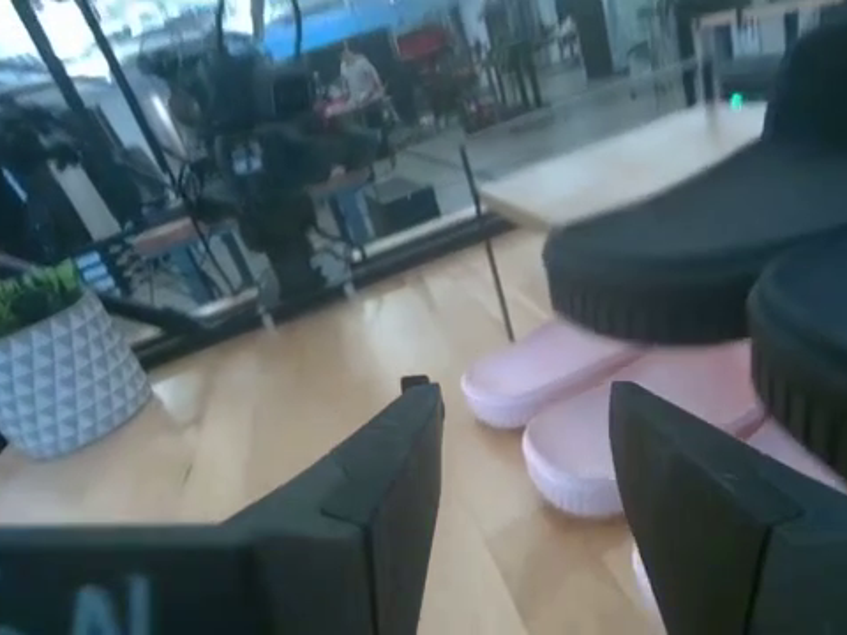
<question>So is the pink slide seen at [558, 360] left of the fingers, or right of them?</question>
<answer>right</answer>
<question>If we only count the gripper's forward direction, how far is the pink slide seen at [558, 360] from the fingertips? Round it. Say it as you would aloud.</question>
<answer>twenty-eight centimetres</answer>
